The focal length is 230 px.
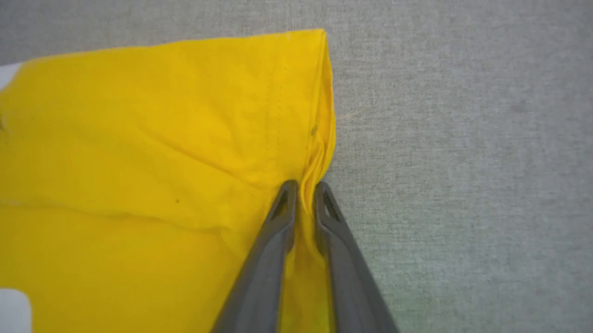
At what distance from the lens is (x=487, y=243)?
9.3cm

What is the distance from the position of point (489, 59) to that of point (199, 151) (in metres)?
0.139

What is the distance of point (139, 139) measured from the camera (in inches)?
3.89

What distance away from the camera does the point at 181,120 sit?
10.1cm

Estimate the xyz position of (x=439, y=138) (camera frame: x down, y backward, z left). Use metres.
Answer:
(-0.012, -0.098, -0.062)

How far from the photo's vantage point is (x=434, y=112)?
0.328ft

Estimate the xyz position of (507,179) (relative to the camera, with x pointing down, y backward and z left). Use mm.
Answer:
(6, -96, -91)

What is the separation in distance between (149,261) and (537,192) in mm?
171

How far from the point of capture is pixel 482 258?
0.093 m

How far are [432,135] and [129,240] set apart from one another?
141mm

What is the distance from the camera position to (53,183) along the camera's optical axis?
10.0cm

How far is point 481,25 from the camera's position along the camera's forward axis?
106 mm

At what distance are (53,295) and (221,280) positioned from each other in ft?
0.262

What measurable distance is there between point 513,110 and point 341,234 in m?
0.099

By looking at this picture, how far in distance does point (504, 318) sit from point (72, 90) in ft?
0.720

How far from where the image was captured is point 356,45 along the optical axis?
4.15 inches

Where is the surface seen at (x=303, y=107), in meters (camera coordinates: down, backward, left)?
(-0.025, -0.096, -0.003)

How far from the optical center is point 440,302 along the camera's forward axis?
0.092m
